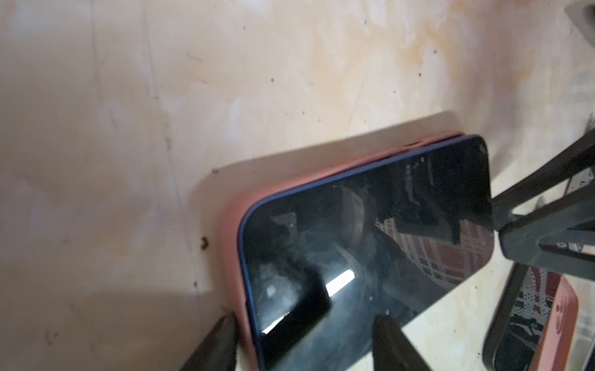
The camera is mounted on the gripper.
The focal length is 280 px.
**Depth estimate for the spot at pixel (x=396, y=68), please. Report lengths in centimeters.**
I'd estimate 13.5 cm.

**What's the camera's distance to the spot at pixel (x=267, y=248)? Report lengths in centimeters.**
9.2 cm.

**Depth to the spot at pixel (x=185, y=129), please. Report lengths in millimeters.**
About 87 mm from the camera.

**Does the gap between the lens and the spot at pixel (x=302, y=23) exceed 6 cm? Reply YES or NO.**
YES

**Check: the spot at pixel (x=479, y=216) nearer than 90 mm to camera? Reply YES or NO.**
NO

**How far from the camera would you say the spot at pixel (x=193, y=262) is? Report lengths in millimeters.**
Around 93 mm.

